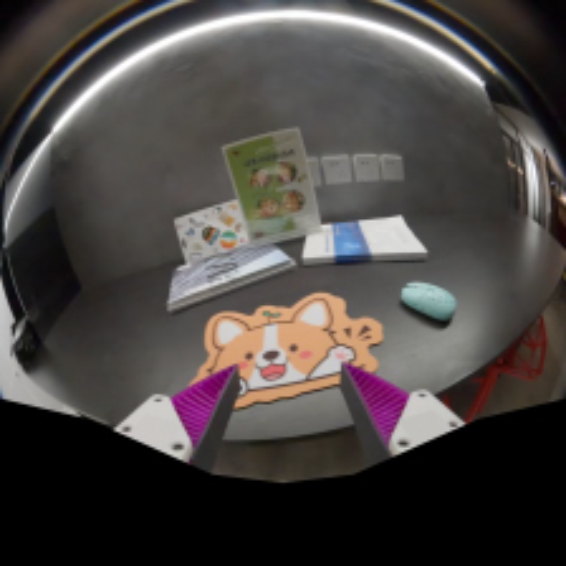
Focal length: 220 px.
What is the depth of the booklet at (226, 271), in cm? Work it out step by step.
Physical size: about 30.2 cm
Endpoints: (169, 292), (281, 251)
Apparent size = sqrt((281 - 169)^2 + (292 - 251)^2) = 119 px
Depth = focal length * physical size / apparent size = 220 * 30.2 / 119 = 55.8 cm
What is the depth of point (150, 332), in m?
0.387
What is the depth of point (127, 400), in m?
0.239
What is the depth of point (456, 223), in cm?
60.3
